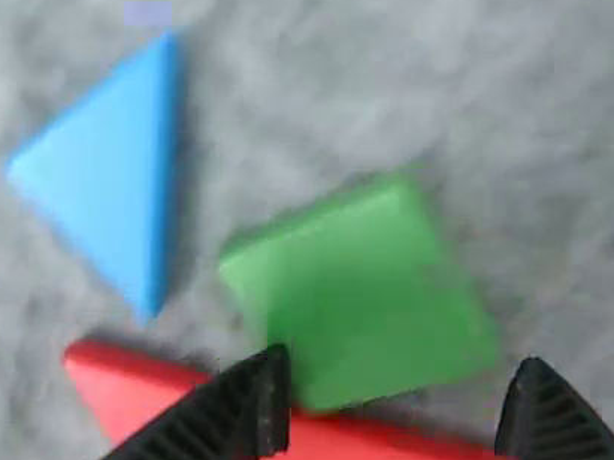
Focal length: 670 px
[INFO] estimated depth of the green square at (x=359, y=288): 10.5 cm
[INFO] depth reading for point (x=129, y=35): 10.4 cm
[INFO] distance from camera to point (x=404, y=335): 10.7 cm
[INFO] depth to point (x=413, y=339): 10.8 cm
[INFO] estimated depth of point (x=94, y=38): 10.4 cm
[INFO] range to point (x=311, y=390): 11.1 cm
